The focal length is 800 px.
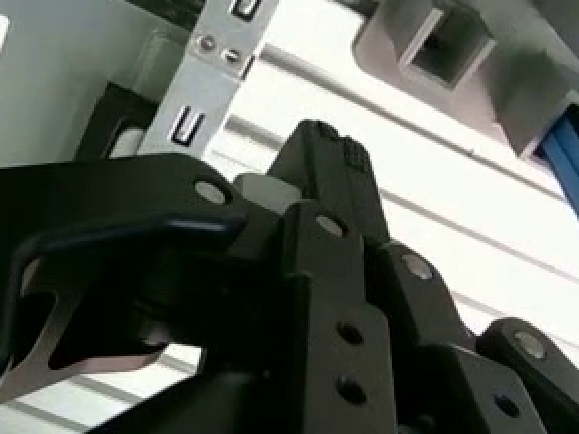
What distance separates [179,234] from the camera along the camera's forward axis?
0.348 ft

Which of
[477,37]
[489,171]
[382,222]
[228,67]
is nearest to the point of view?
[382,222]

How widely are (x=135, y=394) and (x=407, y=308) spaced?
15.81 inches

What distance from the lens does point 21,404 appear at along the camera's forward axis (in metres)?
0.49

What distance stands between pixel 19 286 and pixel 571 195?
0.894 ft

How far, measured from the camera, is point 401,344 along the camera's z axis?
4.30 inches

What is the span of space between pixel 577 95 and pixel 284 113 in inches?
5.29

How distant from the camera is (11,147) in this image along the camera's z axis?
0.22 metres

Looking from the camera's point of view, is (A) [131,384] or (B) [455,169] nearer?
(B) [455,169]

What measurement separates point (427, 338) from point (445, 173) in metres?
0.31

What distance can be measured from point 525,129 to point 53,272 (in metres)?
0.30

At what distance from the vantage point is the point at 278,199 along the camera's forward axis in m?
0.13

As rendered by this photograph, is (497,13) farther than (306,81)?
No

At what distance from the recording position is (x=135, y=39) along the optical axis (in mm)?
207

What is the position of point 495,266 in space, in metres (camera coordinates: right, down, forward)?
(0.112, 0.027, 0.438)

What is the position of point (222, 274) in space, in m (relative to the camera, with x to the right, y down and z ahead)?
(-0.009, 0.008, 0.110)

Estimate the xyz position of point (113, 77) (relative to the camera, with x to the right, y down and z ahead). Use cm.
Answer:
(-4.7, -3.8, 21.2)

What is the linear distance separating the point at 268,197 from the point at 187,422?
5.6 cm

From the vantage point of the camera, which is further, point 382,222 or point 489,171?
point 489,171

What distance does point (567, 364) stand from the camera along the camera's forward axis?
118mm

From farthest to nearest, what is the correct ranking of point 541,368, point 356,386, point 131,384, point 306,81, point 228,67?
point 131,384
point 306,81
point 228,67
point 541,368
point 356,386

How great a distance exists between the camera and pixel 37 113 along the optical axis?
218 mm

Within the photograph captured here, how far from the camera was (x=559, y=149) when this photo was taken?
336 mm
